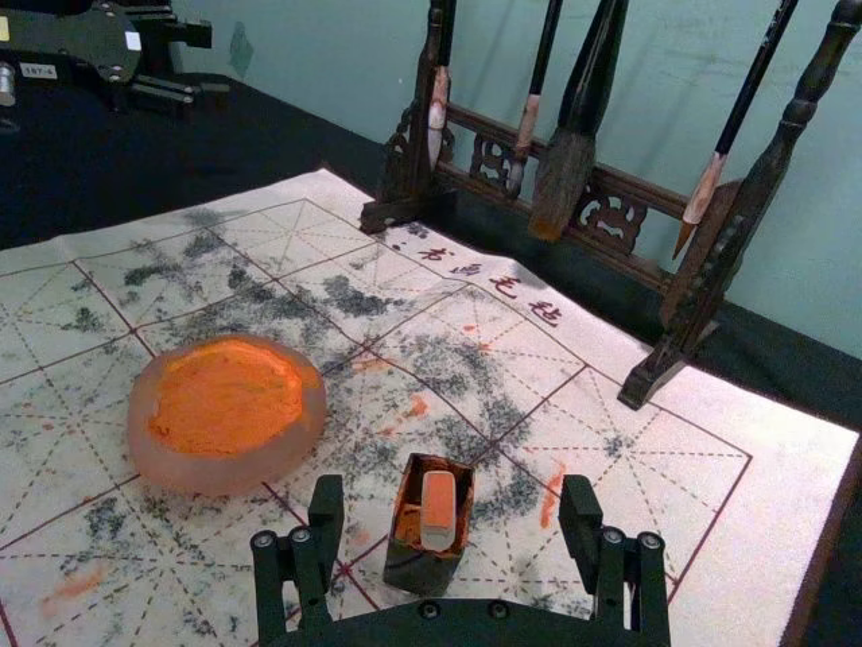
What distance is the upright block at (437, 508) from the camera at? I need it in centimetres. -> 17.3 cm.
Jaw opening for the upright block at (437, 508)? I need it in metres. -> 0.011 m.
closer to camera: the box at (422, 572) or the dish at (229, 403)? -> The box.
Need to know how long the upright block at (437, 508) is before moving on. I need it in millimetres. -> 26 mm.
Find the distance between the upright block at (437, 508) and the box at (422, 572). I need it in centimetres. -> 3.6 cm.
